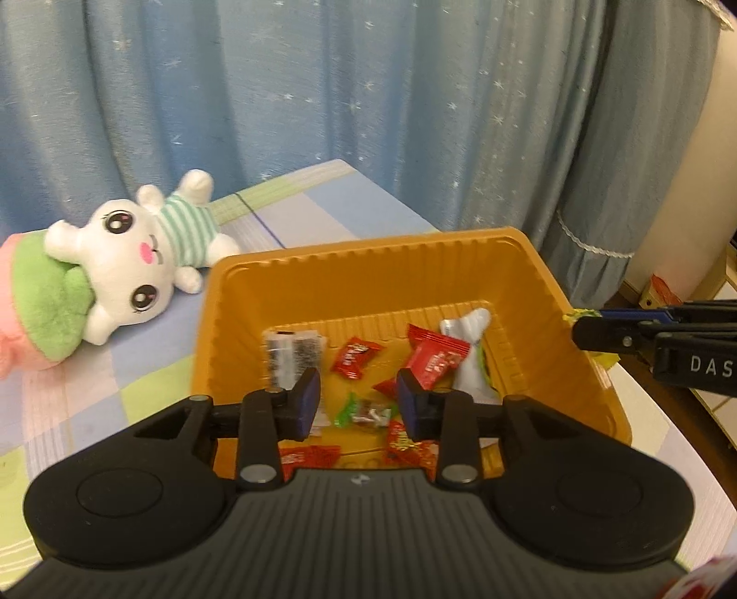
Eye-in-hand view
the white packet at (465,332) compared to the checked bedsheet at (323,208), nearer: The white packet
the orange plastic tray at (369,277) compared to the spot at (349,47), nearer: The orange plastic tray at (369,277)
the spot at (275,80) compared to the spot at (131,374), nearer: The spot at (131,374)
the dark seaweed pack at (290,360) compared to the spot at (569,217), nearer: The dark seaweed pack at (290,360)
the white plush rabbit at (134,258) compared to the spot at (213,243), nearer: The white plush rabbit at (134,258)
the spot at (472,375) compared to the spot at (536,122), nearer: The spot at (472,375)
